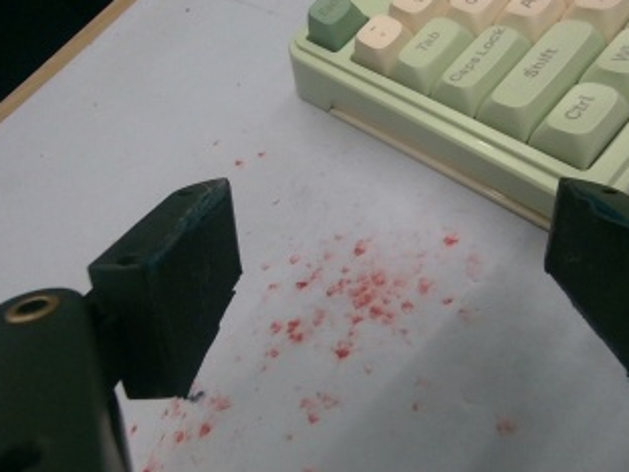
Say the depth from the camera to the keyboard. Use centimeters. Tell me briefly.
Somewhere near 12.6 centimetres.

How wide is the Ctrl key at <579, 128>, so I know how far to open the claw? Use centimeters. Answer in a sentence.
That'd be about 2.3 centimetres.

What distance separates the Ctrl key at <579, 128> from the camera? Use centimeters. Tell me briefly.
11.5 centimetres or so.

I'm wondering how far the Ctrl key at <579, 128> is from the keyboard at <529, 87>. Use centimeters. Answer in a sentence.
The distance is about 2.0 centimetres.

